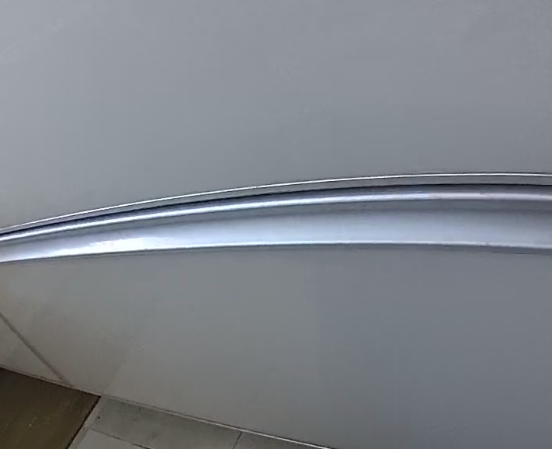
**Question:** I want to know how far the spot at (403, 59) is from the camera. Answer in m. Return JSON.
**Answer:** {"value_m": 0.196}

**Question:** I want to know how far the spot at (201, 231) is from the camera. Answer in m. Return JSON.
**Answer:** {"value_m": 0.320}

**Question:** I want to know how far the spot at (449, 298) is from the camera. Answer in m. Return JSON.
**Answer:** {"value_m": 0.271}

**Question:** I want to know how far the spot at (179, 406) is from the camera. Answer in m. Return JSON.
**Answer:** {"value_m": 0.552}

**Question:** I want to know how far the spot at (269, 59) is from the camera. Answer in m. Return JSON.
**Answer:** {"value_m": 0.220}

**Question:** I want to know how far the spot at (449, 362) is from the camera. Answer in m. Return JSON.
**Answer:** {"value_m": 0.305}

